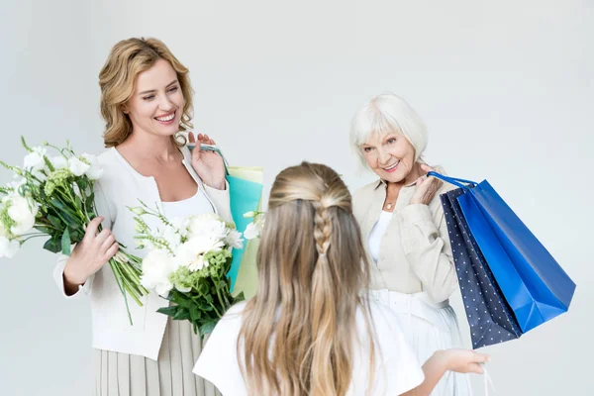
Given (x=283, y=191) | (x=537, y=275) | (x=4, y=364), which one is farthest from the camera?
(x=4, y=364)

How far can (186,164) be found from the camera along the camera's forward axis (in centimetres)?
264

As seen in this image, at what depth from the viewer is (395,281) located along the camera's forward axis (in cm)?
263

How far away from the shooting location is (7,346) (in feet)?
16.1

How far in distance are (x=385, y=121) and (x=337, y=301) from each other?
912mm

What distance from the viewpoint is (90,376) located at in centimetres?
466

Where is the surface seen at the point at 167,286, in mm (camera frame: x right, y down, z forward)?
(-352, 241, 2070)

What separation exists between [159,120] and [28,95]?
10.1 feet

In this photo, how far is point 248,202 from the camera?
275cm

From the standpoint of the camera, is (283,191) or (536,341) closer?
(283,191)

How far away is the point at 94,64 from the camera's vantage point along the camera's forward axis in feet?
18.3

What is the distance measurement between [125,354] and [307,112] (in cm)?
359

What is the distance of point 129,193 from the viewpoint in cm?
241

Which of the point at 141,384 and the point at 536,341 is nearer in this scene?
the point at 141,384

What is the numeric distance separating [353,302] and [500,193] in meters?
4.26

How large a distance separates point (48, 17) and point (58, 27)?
0.36 ft

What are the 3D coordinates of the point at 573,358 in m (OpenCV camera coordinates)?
(1.66, 0.97, 4.57)

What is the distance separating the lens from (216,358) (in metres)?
1.91

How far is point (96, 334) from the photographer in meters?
2.41

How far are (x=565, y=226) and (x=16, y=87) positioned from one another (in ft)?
13.5

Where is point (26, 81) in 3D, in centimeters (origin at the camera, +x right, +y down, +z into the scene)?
(-186, -80, 521)

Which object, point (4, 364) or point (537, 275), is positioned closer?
point (537, 275)

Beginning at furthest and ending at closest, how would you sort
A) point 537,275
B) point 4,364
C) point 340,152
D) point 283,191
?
point 340,152 > point 4,364 > point 537,275 > point 283,191
